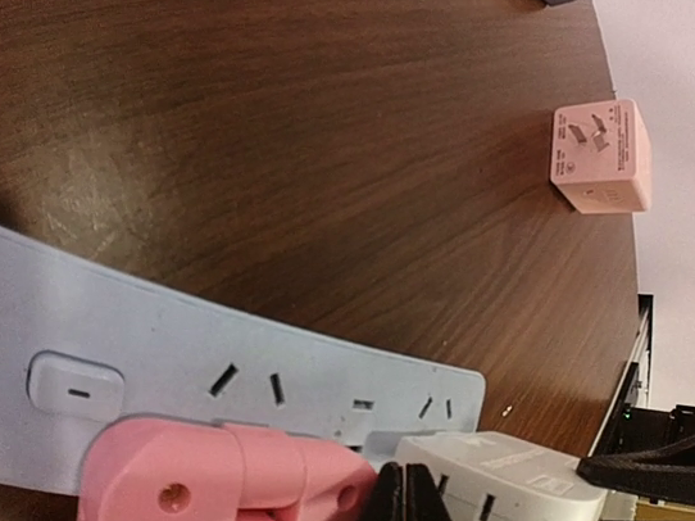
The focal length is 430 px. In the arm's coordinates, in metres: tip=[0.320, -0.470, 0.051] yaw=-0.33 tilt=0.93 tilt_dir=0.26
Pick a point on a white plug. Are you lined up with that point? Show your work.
White plug: at (514, 494)
Going straight down, the gripper lands at: (358, 462)
Gap right in the picture: about 0.009 m
Gap up in the picture: about 0.001 m
Picture right, in the arm's axes = (cos(yaw), sin(yaw)) = (cos(-0.33), sin(-0.33)) = (0.946, -0.324)
Picture up, in the arm's axes = (-sin(yaw), cos(yaw)) = (0.324, 0.946)
Move = gap right * picture right + gap up * picture up = 0.009 * (0.946, -0.324) + 0.001 * (0.324, 0.946) = (0.009, -0.002) m
New position = tip + move = (0.320, -0.470) + (0.009, -0.002) = (0.329, -0.472) m
Length of the move = sqrt(0.009^2 + (-0.002)^2) = 0.009 m
Lined up (within 0.02 m)? 0.009 < 0.02, so yes
